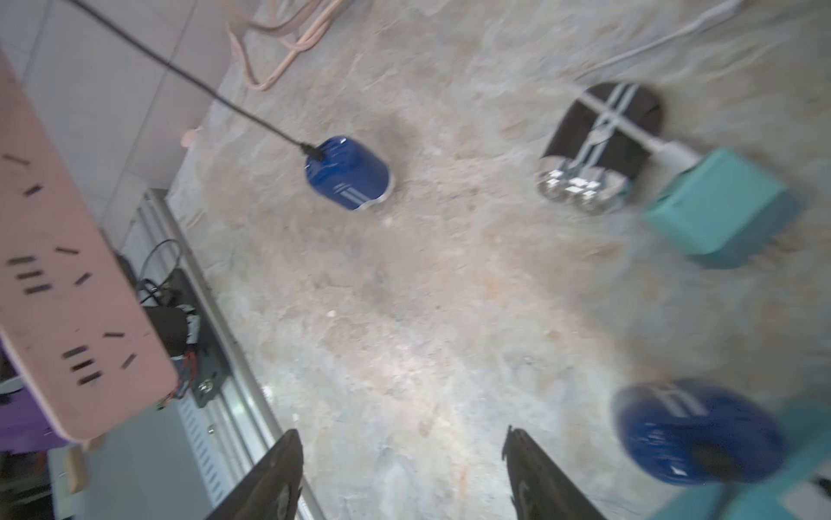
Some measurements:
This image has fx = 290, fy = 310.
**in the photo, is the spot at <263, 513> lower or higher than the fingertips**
Lower.

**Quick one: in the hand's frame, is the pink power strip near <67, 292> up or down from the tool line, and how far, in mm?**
Up: 23 mm.

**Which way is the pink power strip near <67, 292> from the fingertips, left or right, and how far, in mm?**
Left: 153 mm.

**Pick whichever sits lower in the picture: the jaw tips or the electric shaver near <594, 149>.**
The jaw tips.

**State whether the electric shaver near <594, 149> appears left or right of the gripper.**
Right.

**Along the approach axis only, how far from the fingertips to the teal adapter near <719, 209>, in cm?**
Approximately 8.5 cm.

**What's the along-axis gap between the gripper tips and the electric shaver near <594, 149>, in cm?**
Approximately 12.8 cm.

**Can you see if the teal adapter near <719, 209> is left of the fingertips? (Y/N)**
N.

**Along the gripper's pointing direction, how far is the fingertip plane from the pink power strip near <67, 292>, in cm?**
Approximately 5.1 cm.

